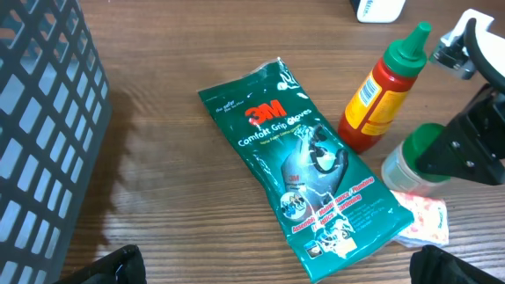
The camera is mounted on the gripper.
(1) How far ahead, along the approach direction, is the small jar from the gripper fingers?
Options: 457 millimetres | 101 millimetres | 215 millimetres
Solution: 215 millimetres
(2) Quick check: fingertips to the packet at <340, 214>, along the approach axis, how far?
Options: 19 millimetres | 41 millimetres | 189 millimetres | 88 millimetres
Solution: 189 millimetres
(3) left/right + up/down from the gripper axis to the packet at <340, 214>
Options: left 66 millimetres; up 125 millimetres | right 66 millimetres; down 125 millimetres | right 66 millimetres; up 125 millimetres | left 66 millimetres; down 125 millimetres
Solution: right 66 millimetres; down 125 millimetres
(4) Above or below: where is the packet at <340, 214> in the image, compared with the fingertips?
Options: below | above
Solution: above
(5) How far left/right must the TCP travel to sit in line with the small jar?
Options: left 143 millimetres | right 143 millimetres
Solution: right 143 millimetres
